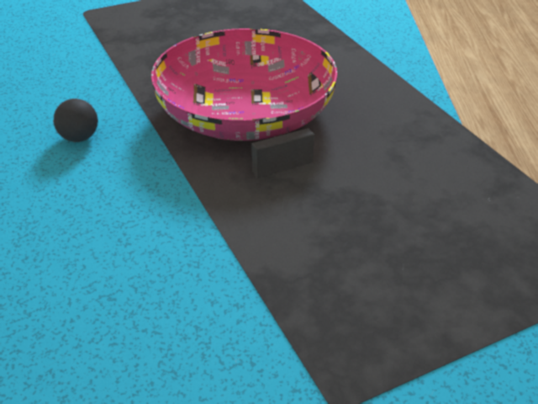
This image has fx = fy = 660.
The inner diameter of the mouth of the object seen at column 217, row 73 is 0.17m.
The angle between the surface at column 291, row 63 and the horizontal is 46 degrees.
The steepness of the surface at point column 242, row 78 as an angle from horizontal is 26 degrees.
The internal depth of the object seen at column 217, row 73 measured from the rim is 0.04m.
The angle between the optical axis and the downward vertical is 50 degrees.
